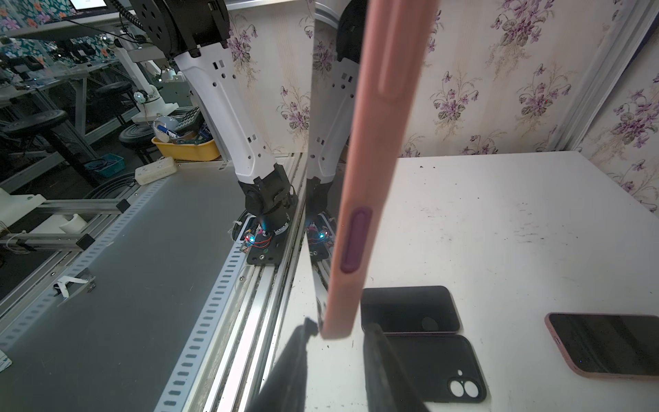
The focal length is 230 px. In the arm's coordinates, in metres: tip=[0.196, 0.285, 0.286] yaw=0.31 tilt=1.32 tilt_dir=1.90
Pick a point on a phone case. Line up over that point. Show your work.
Phone case: pixel (438, 359)
Spot straight below the gripper: (331, 335)
Offset right in the image ≈ 0.123 m
Offset up in the image ≈ 0.068 m (measured parallel to the ground, though from here the point appears below the landing spot)
Image right, in the arm's axes = (cos(yaw), sin(yaw)) = (cos(0.31), sin(0.31)) = (0.952, 0.305)
Image up, in the arm's axes = (-sin(yaw), cos(yaw)) = (-0.305, 0.952)
Move = offset right × image right + offset up × image up = 0.123 × (0.952, 0.305) + 0.068 × (-0.305, 0.952) = (0.096, 0.102) m
Target = tip + move = (0.196, 0.285) + (0.096, 0.102) = (0.292, 0.387) m
Distance to move = √(0.096² + 0.102²) = 0.140 m
Already lined up (within 0.02 m)? 0.140 ≥ 0.02, so no
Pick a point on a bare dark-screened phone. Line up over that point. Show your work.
Bare dark-screened phone: pixel (415, 309)
Spot straight below the gripper: (331, 335)
Offset right in the image ≈ 0.109 m
Offset up in the image ≈ 0.134 m
Image right, in the arm's axes = (cos(yaw), sin(yaw)) = (cos(0.31), sin(0.31)) = (0.952, 0.305)
Image up, in the arm's axes = (-sin(yaw), cos(yaw)) = (-0.305, 0.952)
Move = offset right × image right + offset up × image up = 0.109 × (0.952, 0.305) + 0.134 × (-0.305, 0.952) = (0.063, 0.161) m
Target = tip + move = (0.196, 0.285) + (0.063, 0.161) = (0.259, 0.446) m
Distance to move = √(0.063² + 0.161²) = 0.173 m
Already lined up (within 0.02 m)? 0.173 ≥ 0.02, so no
